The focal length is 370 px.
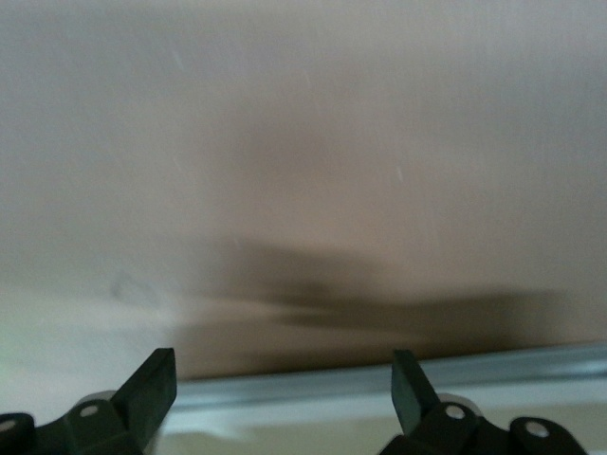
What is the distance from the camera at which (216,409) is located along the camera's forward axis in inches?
8.43

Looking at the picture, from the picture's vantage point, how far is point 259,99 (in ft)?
0.458

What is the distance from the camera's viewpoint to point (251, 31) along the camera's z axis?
0.418ft

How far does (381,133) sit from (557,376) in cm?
15.0

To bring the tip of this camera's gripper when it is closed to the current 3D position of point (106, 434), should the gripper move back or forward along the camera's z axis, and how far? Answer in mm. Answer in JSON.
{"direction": "back", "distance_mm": 68}

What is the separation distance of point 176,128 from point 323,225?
7.4 cm

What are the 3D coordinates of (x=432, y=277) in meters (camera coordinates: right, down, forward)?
(0.061, 0.022, 0.177)

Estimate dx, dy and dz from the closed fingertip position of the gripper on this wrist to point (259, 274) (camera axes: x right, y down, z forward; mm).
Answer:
(-13, -41, 21)

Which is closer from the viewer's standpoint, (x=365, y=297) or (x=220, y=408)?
(x=365, y=297)

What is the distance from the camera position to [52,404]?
0.866 ft

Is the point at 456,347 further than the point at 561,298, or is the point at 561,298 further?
the point at 456,347

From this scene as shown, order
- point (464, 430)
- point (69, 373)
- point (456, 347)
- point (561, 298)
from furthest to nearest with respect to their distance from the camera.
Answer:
1. point (69, 373)
2. point (456, 347)
3. point (561, 298)
4. point (464, 430)

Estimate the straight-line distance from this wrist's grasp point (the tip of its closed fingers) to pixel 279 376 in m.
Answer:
0.064

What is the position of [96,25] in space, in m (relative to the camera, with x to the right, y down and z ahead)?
(-0.075, -0.074, 0.130)

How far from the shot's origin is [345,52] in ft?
0.421

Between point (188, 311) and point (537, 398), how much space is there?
7.30 inches

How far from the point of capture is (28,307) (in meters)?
0.211

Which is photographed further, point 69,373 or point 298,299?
point 69,373

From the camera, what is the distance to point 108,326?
0.704ft

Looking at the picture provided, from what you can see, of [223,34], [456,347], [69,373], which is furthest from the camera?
[69,373]

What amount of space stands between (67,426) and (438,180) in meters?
0.150

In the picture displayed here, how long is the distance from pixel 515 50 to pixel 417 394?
11.9 cm

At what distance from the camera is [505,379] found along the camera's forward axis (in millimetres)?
185

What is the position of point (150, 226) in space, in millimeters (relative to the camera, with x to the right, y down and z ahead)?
(-74, -3, 174)

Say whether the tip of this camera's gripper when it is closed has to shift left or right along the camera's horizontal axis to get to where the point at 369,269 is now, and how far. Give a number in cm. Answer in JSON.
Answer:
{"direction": "right", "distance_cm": 4.1}

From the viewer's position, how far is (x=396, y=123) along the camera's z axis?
0.459ft
